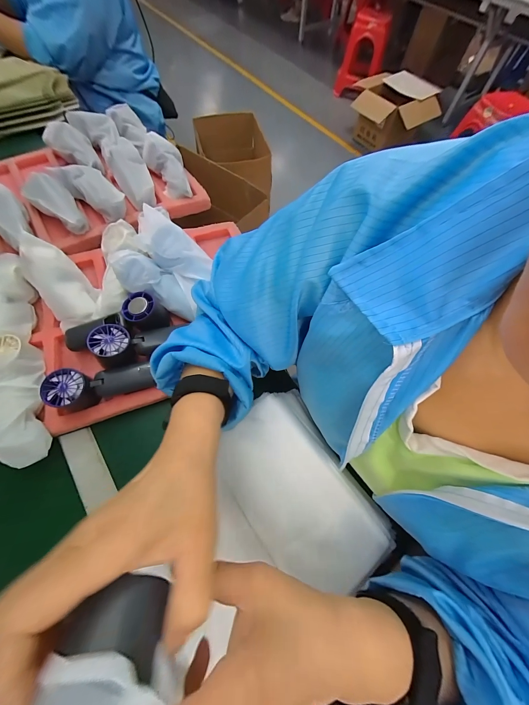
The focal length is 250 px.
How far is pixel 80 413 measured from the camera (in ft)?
1.200

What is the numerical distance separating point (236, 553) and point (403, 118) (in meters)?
2.500

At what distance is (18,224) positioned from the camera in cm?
43.4

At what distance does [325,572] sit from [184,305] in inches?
15.92

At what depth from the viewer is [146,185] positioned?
521 mm

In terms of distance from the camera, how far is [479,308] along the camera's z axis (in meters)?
0.140

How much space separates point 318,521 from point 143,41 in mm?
1466

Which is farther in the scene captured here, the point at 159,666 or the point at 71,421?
the point at 71,421

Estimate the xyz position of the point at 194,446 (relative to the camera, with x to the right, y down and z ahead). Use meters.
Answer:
(-0.052, 0.070, 0.190)

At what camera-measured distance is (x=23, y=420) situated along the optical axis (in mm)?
331

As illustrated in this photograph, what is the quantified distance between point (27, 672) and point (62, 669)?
0.69 inches

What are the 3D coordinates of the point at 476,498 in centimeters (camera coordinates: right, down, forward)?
(14.8, 10.2, 17.8)

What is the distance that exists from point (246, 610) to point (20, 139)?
3.456 feet

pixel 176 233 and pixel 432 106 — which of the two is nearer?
pixel 176 233

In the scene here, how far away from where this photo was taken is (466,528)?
200mm

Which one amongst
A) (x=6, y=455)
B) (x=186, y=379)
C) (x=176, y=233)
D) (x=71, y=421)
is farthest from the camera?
(x=176, y=233)

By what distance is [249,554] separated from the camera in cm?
30.4

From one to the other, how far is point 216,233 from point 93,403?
0.394 metres

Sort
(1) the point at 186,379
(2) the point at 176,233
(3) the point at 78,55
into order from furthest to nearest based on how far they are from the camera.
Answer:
(3) the point at 78,55
(2) the point at 176,233
(1) the point at 186,379

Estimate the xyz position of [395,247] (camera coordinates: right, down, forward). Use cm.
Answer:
(8.2, -6.6, 16.0)

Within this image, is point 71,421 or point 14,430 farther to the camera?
point 71,421

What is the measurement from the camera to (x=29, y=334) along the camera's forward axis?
404 millimetres

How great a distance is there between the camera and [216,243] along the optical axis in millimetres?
543
